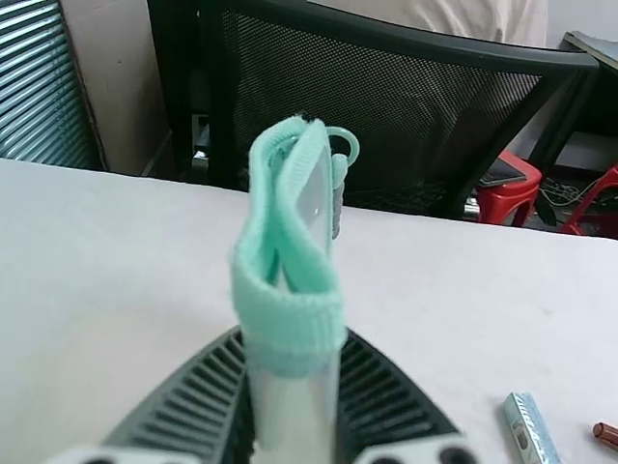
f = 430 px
Now find how far the spot at pixel (283, 337) is from the spot at pixel (597, 443). (Unit: mm) -> about 275 mm
Give the depth of the spot at pixel (180, 407) relative to the camera. (Unit: mm) -> about 89 mm
Which one is less deep in the scene, the spot at pixel (215, 349) or the spot at pixel (597, 443)? -> the spot at pixel (215, 349)
What's the depth to the spot at pixel (283, 337) in mm? -> about 82 mm
The spot at pixel (210, 424): more than 200 mm from the lens or not? -> no
Guess how far the spot at pixel (195, 415) is from the lens. (Unit: mm) -> about 88 mm
does the camera sit more than 45 mm from the spot at pixel (307, 402) -> yes
